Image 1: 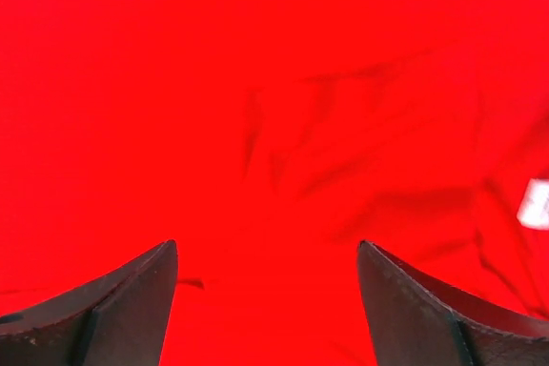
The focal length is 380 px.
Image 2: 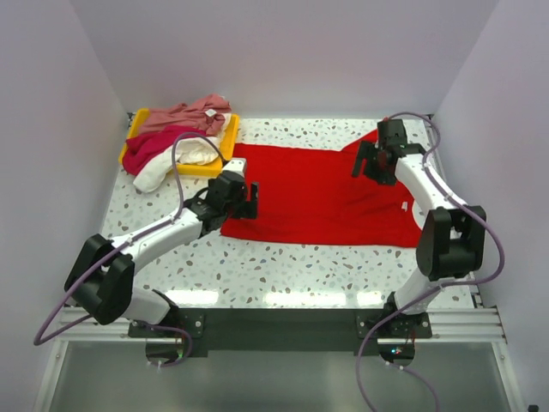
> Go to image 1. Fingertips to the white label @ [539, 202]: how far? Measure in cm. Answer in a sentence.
The white label @ [539, 202] sits 18 centimetres from the gripper's fingertips.
